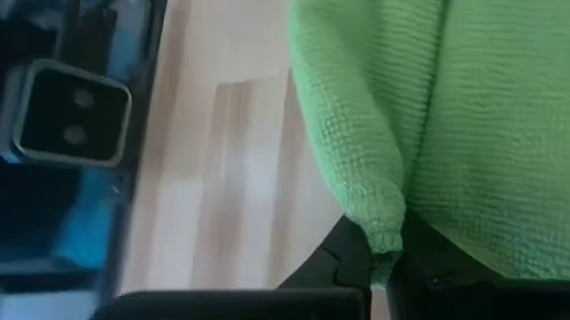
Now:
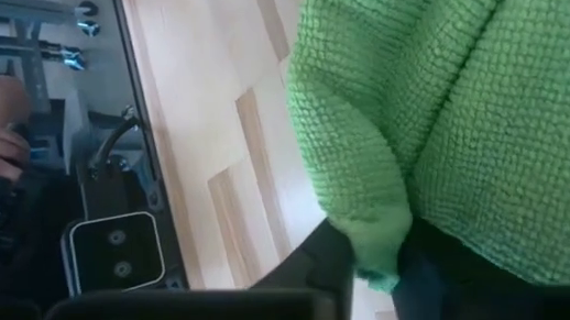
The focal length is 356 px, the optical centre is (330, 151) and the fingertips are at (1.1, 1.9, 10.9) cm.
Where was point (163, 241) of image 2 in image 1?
[131, 126]
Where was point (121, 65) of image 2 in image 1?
out of view
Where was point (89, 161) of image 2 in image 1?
[81, 3]
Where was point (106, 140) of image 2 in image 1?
out of view
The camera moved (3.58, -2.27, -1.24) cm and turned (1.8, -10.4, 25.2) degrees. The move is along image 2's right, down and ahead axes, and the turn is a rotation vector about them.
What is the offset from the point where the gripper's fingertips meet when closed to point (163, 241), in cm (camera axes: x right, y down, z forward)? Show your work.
Same point in image 1: (131, 126)
Lens distortion: small
Without the rotation = (131, 126) rotated by (-1.8, 10.4, -25.2) degrees = (217, 206)
Disparity in x = 217 - 163 = 54 px
Pixels from centre = 217 - 330 = -113 px
Depth = (focal length × move right - pixels from centre × move ahead) / disparity = (356 × 3.58 - (-113) × (-1.24)) / 54 = (1274.48 - 140.12) / 54 = 1134.36 / 54 = 21.0 cm
Right of the camera = (x - centre x) × depth / focal length = (163 - 330) × 21.0 / 356 = -9.9 cm
Down from the camera = (y - centre y) × depth / focal length = (241 - 151) × 21.0 / 356 = 5.3 cm
Offset = (right, down, depth) - fingertips = (-9.9, 5.3, 21.0) - (1.1, 1.9, 10.9) = (-11.0, 3.4, 10.1) cm
If I closed now, would that point be between the fingertips? no
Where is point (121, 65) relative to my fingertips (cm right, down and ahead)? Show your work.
Same point in image 1: out of view, so can't triangulate
Estimated depth ≈ 25.9 cm
Right of the camera ≈ -15.4 cm
Down from the camera ≈ -6.4 cm
Offset = (right, down, depth) - fingertips = (-15.4, -6.4, 25.9) - (1.1, 1.9, 10.9) = (-16.5, -8.3, 15.0) cm
If I closed now, would that point be between the fingertips? no
